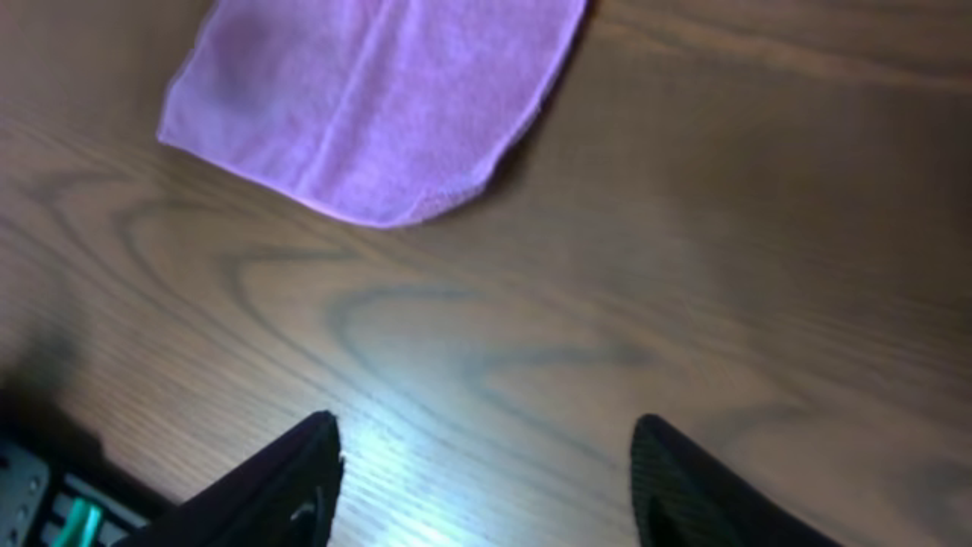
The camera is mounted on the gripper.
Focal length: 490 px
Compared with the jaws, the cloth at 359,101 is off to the left.
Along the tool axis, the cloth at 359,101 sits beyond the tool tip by 29.1 cm.
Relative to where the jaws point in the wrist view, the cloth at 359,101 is 3.6 cm up.
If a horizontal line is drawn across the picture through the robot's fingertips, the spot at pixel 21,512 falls below it.
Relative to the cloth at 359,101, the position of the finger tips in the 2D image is lower.
